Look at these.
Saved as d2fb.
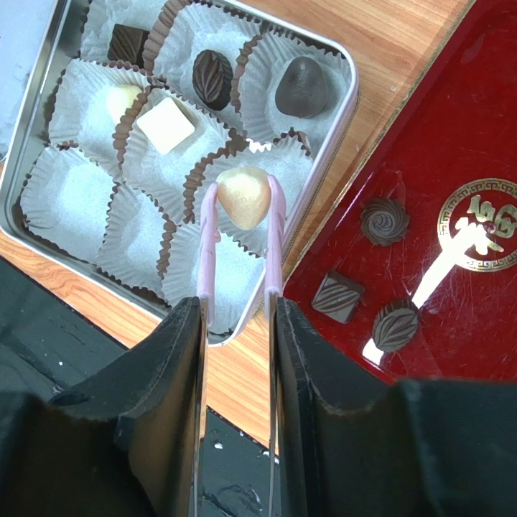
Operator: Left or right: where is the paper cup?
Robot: Left
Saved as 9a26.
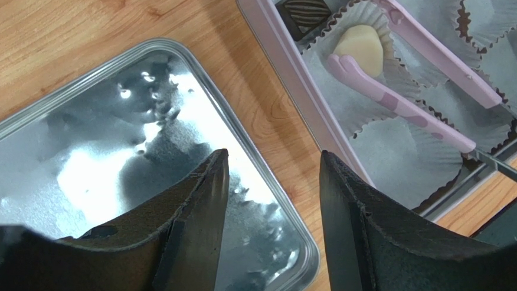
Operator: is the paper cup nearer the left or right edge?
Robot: Right
